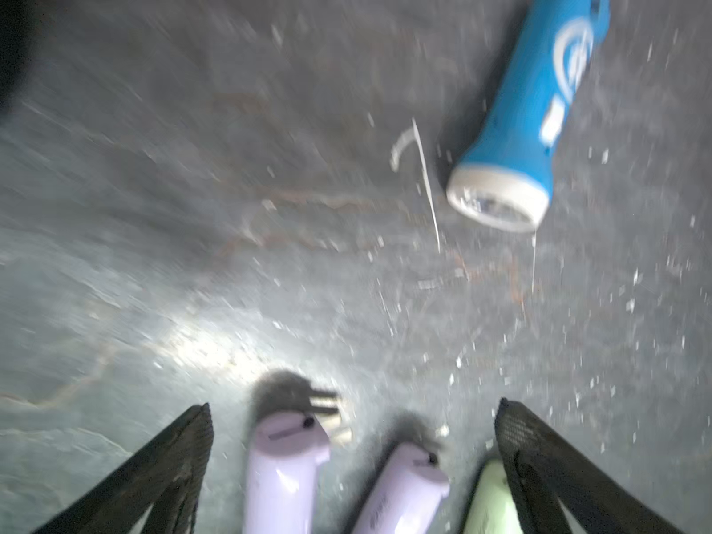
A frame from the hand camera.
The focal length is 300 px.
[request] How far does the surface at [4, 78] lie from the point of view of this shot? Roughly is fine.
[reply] 4 inches
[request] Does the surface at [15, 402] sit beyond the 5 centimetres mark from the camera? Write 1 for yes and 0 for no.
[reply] 1
